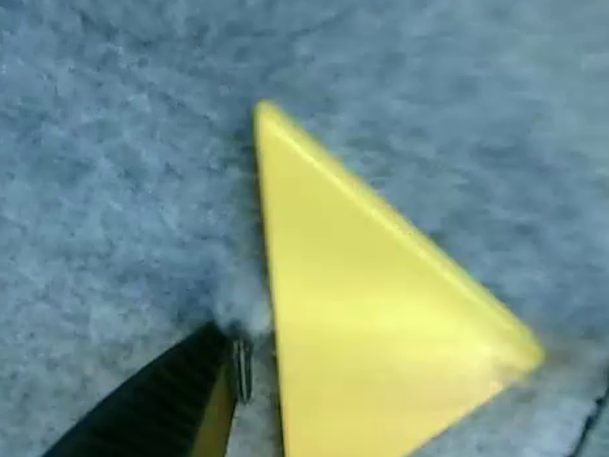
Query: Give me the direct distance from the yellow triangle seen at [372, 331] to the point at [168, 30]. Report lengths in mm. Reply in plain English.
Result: The 3D distance between the yellow triangle seen at [372, 331] and the point at [168, 30] comes to 62 mm.
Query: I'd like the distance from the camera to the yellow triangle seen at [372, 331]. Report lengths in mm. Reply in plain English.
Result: The distance between the lens and the yellow triangle seen at [372, 331] is 108 mm.
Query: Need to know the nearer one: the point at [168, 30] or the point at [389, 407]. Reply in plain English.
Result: The nearer to the camera, of the point at [168, 30] and the point at [389, 407], is the point at [168, 30].
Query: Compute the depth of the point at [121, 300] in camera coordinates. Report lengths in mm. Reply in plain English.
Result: The point at [121, 300] appears at a camera distance of 110 mm.
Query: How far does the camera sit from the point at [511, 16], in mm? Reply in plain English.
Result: In this image, the depth of the point at [511, 16] is roughly 89 mm.
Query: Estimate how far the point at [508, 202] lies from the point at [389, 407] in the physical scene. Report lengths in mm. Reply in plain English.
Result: The 3D distance between the point at [389, 407] and the point at [508, 202] comes to 45 mm.
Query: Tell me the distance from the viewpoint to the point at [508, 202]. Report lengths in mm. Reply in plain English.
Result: The point at [508, 202] appears at a camera distance of 102 mm.
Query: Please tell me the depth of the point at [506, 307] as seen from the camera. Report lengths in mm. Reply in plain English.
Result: The distance between the lens and the point at [506, 307] is 111 mm.
